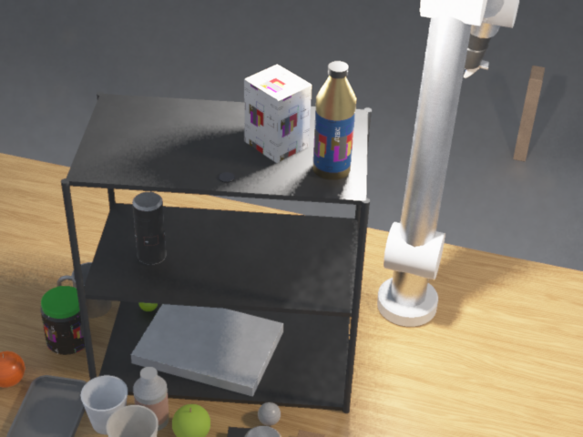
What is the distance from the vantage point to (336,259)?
1.866 meters

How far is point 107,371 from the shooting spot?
6.467 ft

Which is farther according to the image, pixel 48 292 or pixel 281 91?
pixel 48 292

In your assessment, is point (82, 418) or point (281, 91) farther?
point (82, 418)

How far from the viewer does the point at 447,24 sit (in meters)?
1.768

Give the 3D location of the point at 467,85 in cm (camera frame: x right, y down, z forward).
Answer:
(70.7, -53.5, 405.9)

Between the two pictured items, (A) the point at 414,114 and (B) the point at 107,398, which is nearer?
(B) the point at 107,398

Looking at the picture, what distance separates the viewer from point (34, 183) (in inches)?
96.25

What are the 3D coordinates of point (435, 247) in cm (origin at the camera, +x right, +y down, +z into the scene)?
(28.5, 5.7, 199.7)

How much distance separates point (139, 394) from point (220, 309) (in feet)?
1.028

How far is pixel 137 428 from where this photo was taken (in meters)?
1.825

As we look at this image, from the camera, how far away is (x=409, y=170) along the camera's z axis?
76.69 inches

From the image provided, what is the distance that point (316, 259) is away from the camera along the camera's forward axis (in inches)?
73.42

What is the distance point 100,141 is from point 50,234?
657 mm

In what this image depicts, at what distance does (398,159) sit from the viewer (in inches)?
143.70

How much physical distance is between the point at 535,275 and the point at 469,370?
341 millimetres

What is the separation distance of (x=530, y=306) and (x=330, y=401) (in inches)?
20.44
